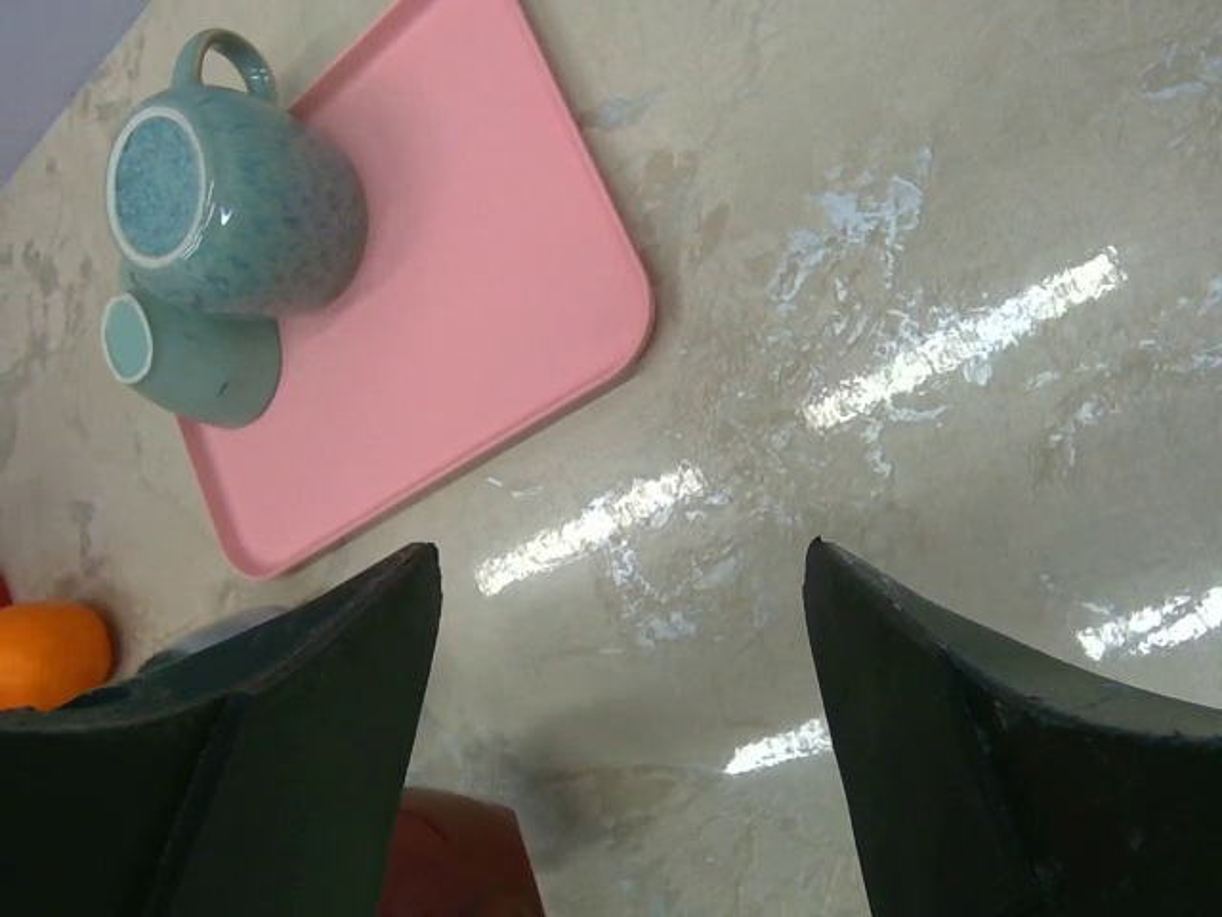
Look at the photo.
What horizontal direction, left or right, takes the pink tray at (499, 304) to the mug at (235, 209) in this picture?
left

With the gripper camera view in mind, would the mug be wider than 0.2 m? Yes or no?
No

If the orange at (58, 658) stays put, which way does the pink tray at (499, 304) go to reach it, right or left?
left

